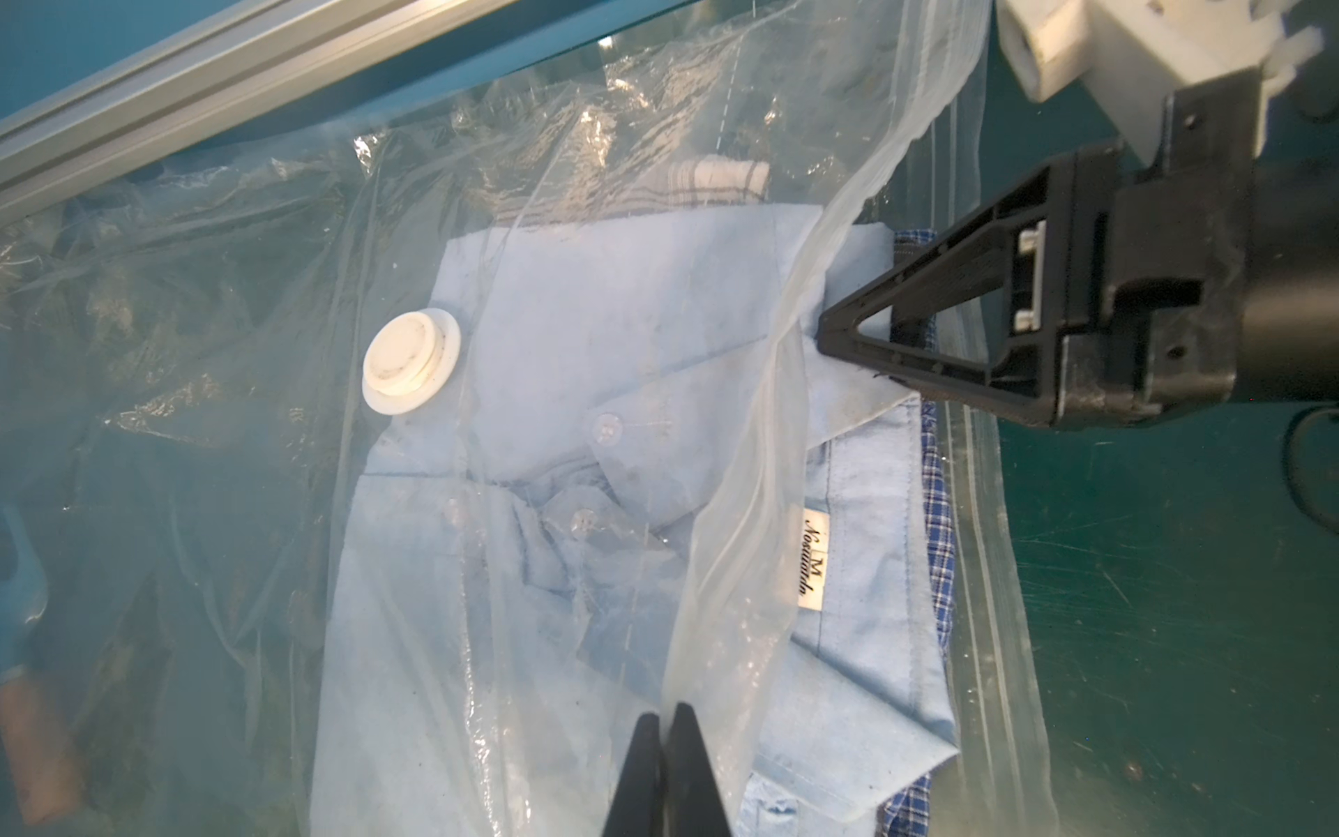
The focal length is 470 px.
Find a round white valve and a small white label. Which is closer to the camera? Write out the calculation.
Round white valve: at (411, 358), depth ≈ 21.2 cm
Small white label: at (816, 518), depth ≈ 16.9 cm
Depths: 16.9 < 21.2
Answer: small white label
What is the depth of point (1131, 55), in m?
0.124
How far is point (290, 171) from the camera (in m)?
0.326
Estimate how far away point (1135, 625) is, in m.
0.185
